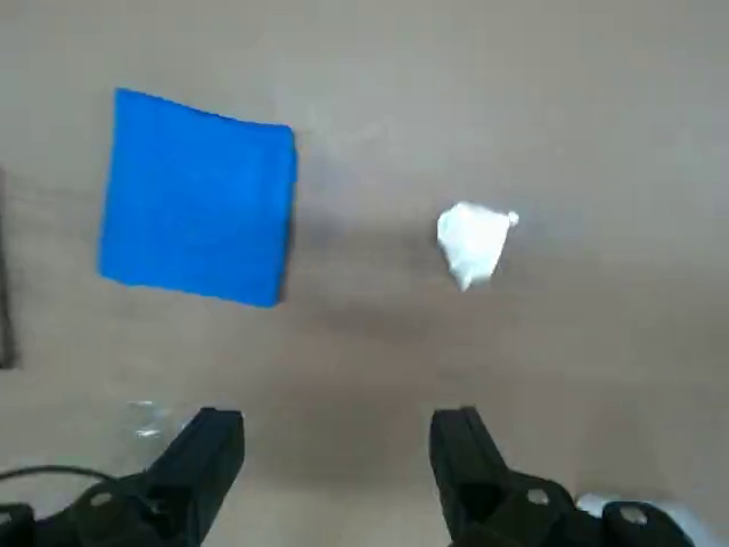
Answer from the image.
I want to know how far the surface at (x=223, y=361) is from the camera. -> It's 51.0 centimetres away.
quick q: the surface at (x=543, y=440) under 100 centimetres from the cam? -> Yep
Estimate the camera's range to the surface at (x=127, y=261). -> Roughly 44.7 centimetres.
Determine the distance from the surface at (x=423, y=178) to the surface at (x=705, y=192). -> My estimate is 30.9 centimetres.
Camera-to-surface at (x=699, y=243) range? -> The depth is 48.6 centimetres.
Would you say the surface at (x=705, y=192) sits under 30 centimetres away from the camera? -> Nope
